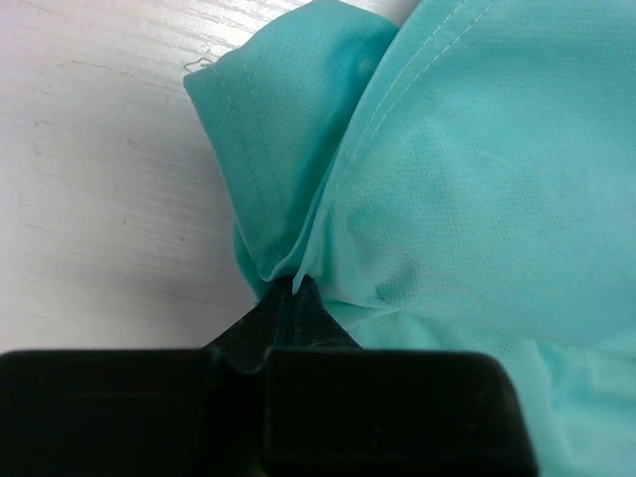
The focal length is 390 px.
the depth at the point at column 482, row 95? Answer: 13.4 centimetres or so.
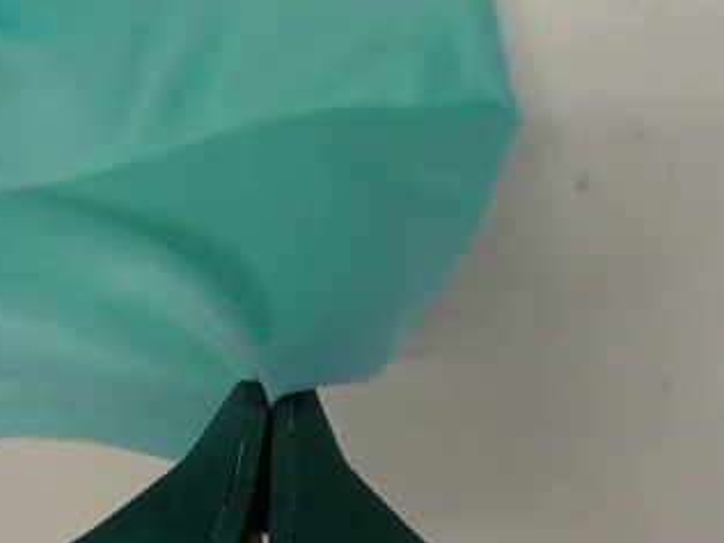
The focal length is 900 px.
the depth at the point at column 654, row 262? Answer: 29.1 centimetres or so.
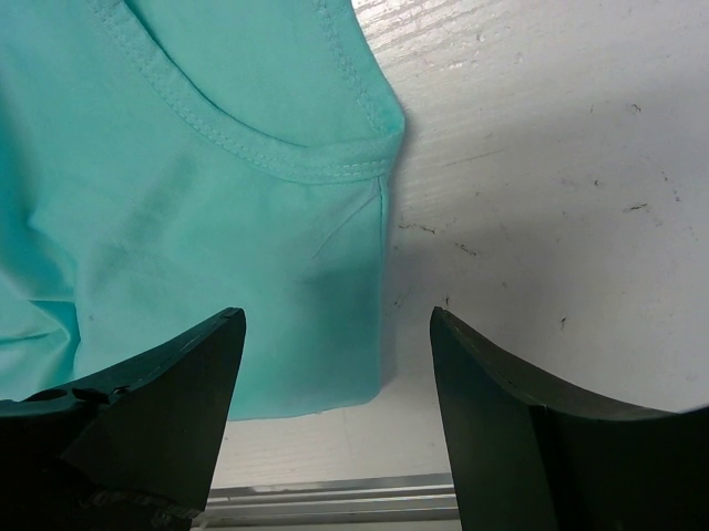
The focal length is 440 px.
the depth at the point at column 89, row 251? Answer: 21.0 centimetres or so.
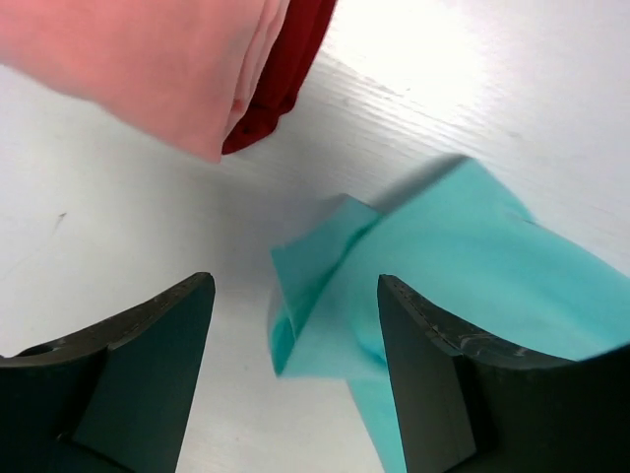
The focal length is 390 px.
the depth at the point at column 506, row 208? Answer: 21.2 centimetres or so.
